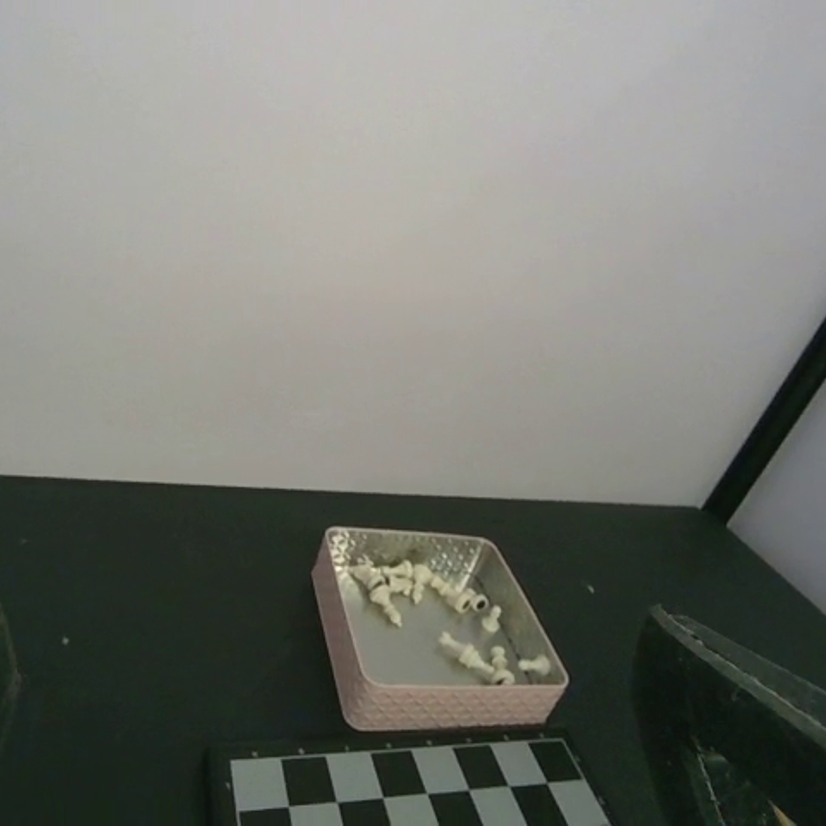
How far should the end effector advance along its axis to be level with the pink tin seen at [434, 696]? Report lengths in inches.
10.9in

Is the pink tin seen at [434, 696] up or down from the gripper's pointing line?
down

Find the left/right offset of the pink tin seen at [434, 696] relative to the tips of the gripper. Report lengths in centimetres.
7.6cm to the right

